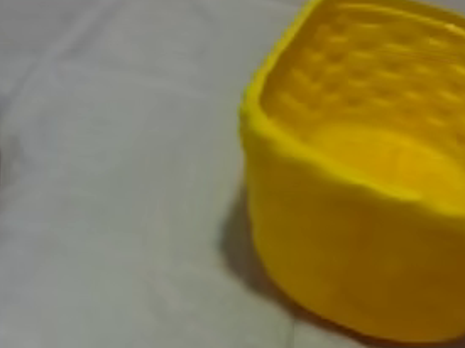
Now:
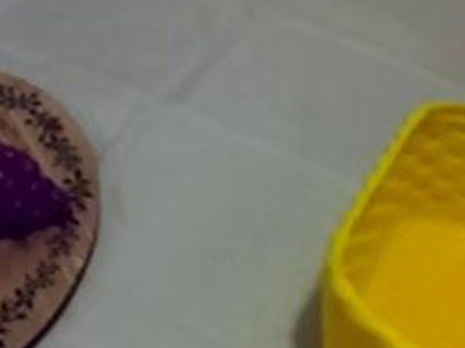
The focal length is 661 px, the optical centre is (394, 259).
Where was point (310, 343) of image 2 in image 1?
[239, 244]
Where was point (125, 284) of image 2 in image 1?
[31, 219]
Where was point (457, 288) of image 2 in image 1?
[389, 183]
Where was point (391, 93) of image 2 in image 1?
hidden
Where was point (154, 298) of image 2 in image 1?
[64, 227]
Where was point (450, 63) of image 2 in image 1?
hidden
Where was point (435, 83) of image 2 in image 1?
hidden
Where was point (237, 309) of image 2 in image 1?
[155, 226]
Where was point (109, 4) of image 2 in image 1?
out of view
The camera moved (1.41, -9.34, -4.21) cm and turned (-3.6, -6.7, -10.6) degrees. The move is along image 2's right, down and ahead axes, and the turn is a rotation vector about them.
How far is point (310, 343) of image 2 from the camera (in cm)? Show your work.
In image 1: (239, 244)
Lens distortion: small
With the camera's turn undone = (239, 244) rotated by (3.6, 6.7, 10.6) degrees = (327, 182)
Disparity in y = 182 - 343 = -161 px
Pixels from centre = 182 - 259 = -77 px
Depth = (focal length * move down - pixels from centre * move ahead) / disparity = (661 * (-9.34) - (-77) * (-4.21)) / (-161) = (-6173.74 - 324.17) / (-161) = -6497.91 / (-161) = 40.4 cm
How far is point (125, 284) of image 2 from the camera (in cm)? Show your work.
In image 1: (31, 219)
Lens distortion: too large to triangulate
Estimated depth ~ 39.1 cm
